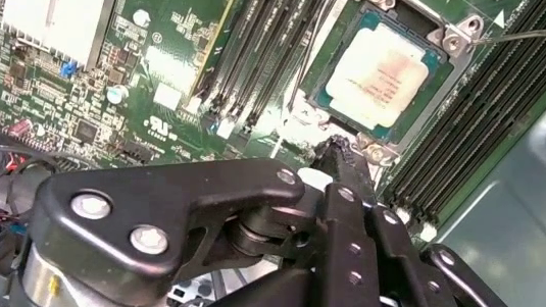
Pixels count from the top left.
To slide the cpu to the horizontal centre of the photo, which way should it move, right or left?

left

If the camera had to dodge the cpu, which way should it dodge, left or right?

left

